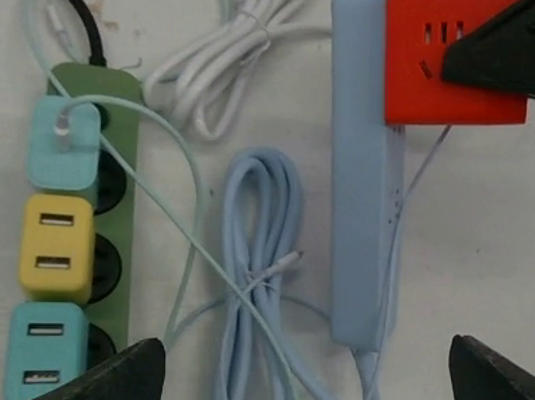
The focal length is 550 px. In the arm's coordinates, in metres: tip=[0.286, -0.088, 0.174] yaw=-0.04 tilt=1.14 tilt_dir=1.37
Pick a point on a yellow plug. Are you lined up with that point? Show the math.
Yellow plug: at (59, 232)
Spot straight below the gripper: (218, 375)
Error right in the picture ≈ -0.076 m
Error up in the picture ≈ 0.050 m
Picture right, in the arm's axes = (cos(yaw), sin(yaw)) = (cos(-0.04), sin(-0.04)) = (0.999, -0.040)
Picture up, in the arm's axes = (-sin(yaw), cos(yaw)) = (0.040, 0.999)
Move = error right × picture right + error up × picture up = -0.076 × (0.999, -0.040) + 0.050 × (0.040, 0.999) = (-0.074, 0.053) m
Goal = tip + move = (0.286, -0.088) + (-0.074, 0.053) = (0.212, -0.035) m
Distance to move = √((-0.074)² + 0.053²) = 0.091 m
Lined up (within 0.02 m)? 0.091 ≥ 0.02, so no
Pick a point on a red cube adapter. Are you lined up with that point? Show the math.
Red cube adapter: at (433, 11)
Spot straight below the gripper: (218, 375)
Error right in the picture ≈ 0.056 m
Error up in the picture ≈ 0.136 m
Picture right, in the arm's axes = (cos(yaw), sin(yaw)) = (cos(-0.04), sin(-0.04)) = (0.999, -0.040)
Picture up, in the arm's axes = (-sin(yaw), cos(yaw)) = (0.040, 0.999)
Move = error right × picture right + error up × picture up = 0.056 × (0.999, -0.040) + 0.136 × (0.040, 0.999) = (0.061, 0.134) m
Goal = tip + move = (0.286, -0.088) + (0.061, 0.134) = (0.347, 0.046) m
Distance to move = √(0.061² + 0.134²) = 0.147 m
Lined up (within 0.02 m)? 0.147 ≥ 0.02, so no
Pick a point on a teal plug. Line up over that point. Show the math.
Teal plug: at (46, 330)
Spot straight below the gripper: (218, 375)
Error right in the picture ≈ -0.075 m
Error up in the picture ≈ 0.011 m
Picture right, in the arm's axes = (cos(yaw), sin(yaw)) = (cos(-0.04), sin(-0.04)) = (0.999, -0.040)
Picture up, in the arm's axes = (-sin(yaw), cos(yaw)) = (0.040, 0.999)
Move = error right × picture right + error up × picture up = -0.075 × (0.999, -0.040) + 0.011 × (0.040, 0.999) = (-0.074, 0.014) m
Goal = tip + move = (0.286, -0.088) + (-0.074, 0.014) = (0.212, -0.074) m
Distance to move = √((-0.074)² + 0.014²) = 0.075 m
Lined up already (within 0.02 m)? 0.075 ≥ 0.02, so no
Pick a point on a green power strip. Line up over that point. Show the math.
Green power strip: at (81, 79)
Spot straight below the gripper: (218, 375)
Error right in the picture ≈ -0.083 m
Error up in the picture ≈ 0.149 m
Picture right, in the arm's axes = (cos(yaw), sin(yaw)) = (cos(-0.04), sin(-0.04)) = (0.999, -0.040)
Picture up, in the arm's axes = (-sin(yaw), cos(yaw)) = (0.040, 0.999)
Move = error right × picture right + error up × picture up = -0.083 × (0.999, -0.040) + 0.149 × (0.040, 0.999) = (-0.077, 0.152) m
Goal = tip + move = (0.286, -0.088) + (-0.077, 0.152) = (0.209, 0.064) m
Distance to move = √((-0.077)² + 0.152²) = 0.170 m
Lined up already (within 0.02 m)? 0.170 ≥ 0.02, so no
